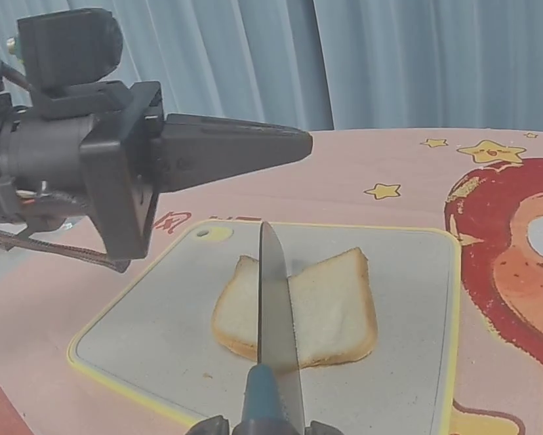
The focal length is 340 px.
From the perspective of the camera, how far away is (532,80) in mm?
732

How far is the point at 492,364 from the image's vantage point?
0.146m

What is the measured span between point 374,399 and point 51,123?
191mm

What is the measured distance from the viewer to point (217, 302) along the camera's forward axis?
0.219 meters

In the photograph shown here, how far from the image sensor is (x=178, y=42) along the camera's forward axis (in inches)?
49.95

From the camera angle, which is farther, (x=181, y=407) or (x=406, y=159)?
(x=406, y=159)

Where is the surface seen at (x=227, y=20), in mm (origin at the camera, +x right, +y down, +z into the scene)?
(-147, -676, 1089)

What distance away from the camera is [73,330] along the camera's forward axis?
0.247 m

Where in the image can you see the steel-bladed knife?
[280,300]

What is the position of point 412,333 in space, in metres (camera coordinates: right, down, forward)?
(0.079, 0.063, 0.174)

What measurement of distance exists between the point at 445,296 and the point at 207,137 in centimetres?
16.4

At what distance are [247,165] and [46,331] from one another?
0.785ft

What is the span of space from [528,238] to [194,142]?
9.63 inches

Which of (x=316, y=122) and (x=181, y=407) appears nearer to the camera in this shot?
(x=181, y=407)

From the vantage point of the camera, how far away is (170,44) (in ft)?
4.185

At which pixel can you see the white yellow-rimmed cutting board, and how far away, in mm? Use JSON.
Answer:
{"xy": [166, 339], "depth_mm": 214}

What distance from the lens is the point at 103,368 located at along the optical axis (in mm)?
202

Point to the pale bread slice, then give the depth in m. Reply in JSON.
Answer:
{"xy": [330, 311], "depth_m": 0.194}

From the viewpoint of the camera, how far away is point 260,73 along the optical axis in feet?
3.682

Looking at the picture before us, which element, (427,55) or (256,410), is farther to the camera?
(427,55)
